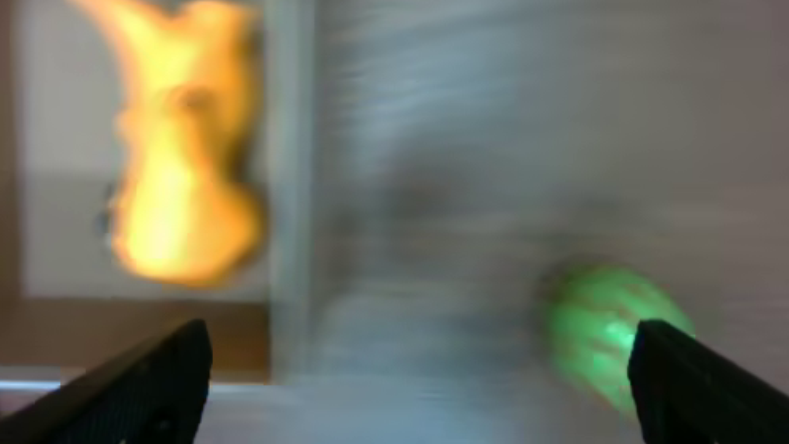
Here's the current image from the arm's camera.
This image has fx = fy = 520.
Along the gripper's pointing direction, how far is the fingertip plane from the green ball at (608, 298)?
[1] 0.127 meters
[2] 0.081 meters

[1]

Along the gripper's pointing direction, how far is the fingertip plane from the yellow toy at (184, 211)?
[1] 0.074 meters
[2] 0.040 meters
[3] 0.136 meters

[3]

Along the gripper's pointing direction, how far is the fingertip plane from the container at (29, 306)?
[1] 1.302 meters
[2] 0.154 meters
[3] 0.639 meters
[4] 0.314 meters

[2]

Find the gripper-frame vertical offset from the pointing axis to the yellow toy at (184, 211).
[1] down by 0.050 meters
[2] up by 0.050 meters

[1]

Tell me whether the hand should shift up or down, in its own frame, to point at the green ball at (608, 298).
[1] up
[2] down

[2]

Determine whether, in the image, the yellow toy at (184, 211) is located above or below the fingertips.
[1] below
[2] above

[2]

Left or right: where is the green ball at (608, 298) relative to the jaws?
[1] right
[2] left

[1]

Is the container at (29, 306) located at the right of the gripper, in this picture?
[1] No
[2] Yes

[1]

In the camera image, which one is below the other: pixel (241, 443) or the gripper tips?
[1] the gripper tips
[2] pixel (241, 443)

[2]

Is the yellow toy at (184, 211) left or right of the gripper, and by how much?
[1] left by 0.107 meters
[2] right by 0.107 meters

[1]

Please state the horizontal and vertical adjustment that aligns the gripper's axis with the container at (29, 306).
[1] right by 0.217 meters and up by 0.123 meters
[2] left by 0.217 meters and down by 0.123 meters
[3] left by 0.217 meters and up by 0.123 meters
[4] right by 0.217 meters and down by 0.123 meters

[2]

